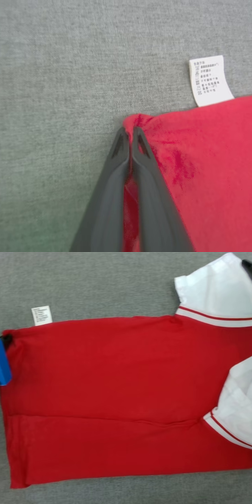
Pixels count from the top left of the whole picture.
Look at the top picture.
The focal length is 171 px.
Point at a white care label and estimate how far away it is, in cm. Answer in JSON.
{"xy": [209, 81], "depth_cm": 10.9}
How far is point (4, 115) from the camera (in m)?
0.086
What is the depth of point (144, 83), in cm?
10.1
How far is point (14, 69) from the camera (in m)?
0.089
